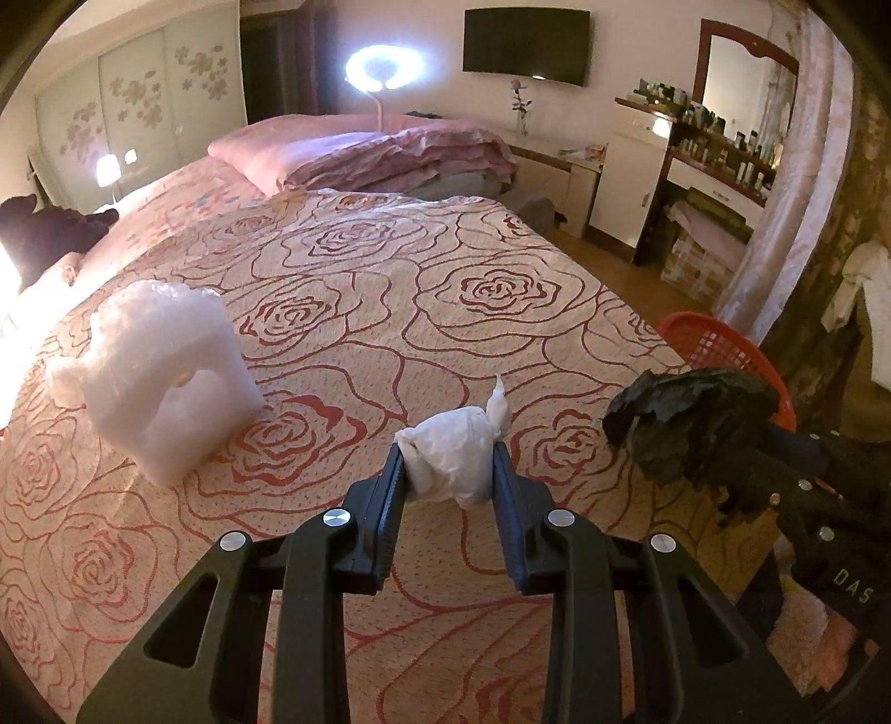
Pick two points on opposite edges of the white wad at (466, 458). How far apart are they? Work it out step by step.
Real size ≈ 3.4 cm
Opposite edges: (440, 412), (489, 499)
Size in pixels = √((489 - 440)² + (499 - 412)²) = 100 px
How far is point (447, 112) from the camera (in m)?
2.101
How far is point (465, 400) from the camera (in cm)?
18.0
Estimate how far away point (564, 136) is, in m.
1.650
